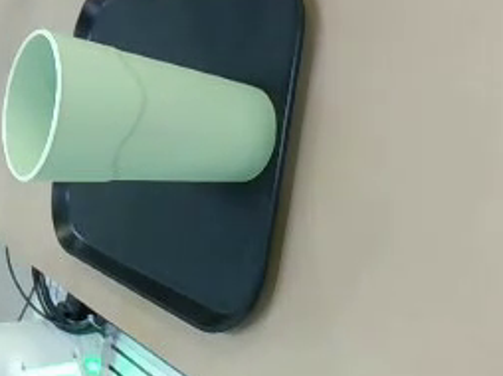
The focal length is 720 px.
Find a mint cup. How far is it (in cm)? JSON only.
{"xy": [141, 133], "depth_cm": 40.0}
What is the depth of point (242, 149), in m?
0.450
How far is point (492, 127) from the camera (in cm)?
33.3
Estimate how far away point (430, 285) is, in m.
0.362
